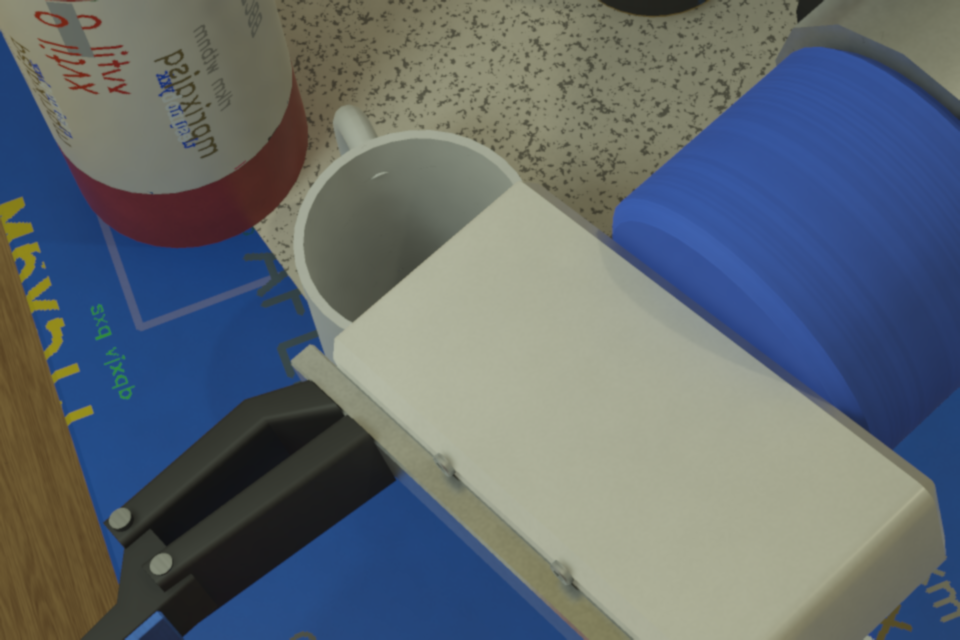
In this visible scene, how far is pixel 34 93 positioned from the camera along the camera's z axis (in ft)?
2.239

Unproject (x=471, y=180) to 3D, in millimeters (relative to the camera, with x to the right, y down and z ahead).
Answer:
(-3, -44, 653)

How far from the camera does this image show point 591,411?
377 millimetres

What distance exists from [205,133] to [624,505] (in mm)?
352

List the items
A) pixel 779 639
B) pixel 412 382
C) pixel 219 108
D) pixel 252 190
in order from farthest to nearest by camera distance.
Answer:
pixel 252 190 > pixel 219 108 > pixel 412 382 > pixel 779 639

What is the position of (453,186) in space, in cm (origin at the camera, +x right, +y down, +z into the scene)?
(-0.9, -4.3, 66.2)

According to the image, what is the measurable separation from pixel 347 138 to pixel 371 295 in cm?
7.4

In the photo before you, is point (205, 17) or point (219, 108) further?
point (219, 108)

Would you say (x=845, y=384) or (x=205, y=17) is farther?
(x=205, y=17)

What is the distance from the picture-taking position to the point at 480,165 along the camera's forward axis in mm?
640

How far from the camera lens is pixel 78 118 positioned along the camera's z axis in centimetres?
67.1

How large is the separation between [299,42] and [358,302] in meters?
0.126

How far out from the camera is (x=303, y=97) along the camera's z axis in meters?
0.769

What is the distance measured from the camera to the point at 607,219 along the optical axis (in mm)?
737

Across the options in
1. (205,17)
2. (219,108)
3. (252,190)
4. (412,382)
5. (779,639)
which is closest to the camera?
(779,639)

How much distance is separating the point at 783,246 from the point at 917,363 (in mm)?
34

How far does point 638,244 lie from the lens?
1.285 feet

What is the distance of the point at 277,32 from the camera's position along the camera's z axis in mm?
695

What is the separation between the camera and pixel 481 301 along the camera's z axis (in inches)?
15.70

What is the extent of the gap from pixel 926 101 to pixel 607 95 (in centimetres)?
39.2

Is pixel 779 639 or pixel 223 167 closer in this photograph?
pixel 779 639

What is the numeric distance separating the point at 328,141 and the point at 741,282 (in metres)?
0.414

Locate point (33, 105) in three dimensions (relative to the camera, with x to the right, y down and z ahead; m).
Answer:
(-0.169, -0.081, 0.776)
